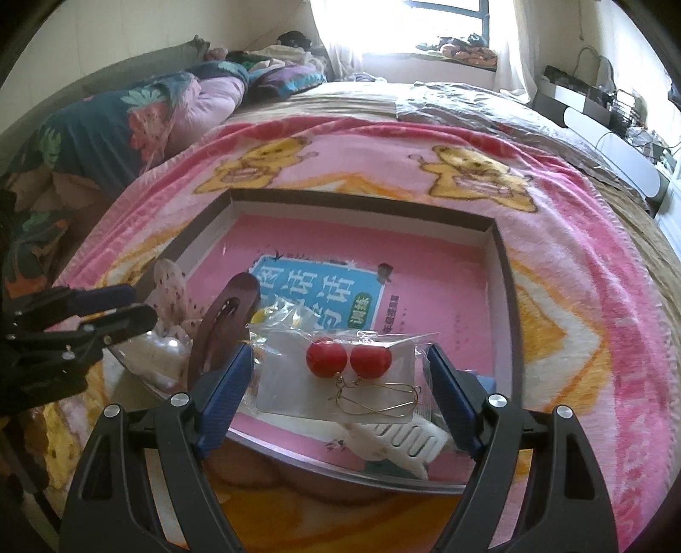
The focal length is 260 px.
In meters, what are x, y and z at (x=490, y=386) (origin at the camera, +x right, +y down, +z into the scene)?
(0.077, 0.054, 0.108)

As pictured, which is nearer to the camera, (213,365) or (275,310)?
(213,365)

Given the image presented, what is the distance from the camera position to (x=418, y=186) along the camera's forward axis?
323mm

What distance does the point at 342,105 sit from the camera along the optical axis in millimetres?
742

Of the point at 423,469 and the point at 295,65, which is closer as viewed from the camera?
the point at 423,469

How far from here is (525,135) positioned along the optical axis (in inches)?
18.29

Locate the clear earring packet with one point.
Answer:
(336, 378)

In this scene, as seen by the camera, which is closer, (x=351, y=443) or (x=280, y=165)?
(x=351, y=443)

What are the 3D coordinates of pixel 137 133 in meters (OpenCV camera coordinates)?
(-0.432, -0.314, 0.370)

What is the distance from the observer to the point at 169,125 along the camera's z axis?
1.423 feet

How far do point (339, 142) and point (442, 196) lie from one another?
0.25m

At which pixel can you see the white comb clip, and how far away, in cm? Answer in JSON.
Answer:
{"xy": [400, 438], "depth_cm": 10.5}

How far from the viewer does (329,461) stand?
0.13 meters

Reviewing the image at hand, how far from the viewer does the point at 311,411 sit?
100 millimetres

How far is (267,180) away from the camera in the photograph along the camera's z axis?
1.219 ft

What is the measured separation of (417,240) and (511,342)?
0.14m

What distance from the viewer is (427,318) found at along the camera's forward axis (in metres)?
0.19

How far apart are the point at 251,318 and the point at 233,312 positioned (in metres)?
0.01

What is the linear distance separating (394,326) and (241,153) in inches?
18.86
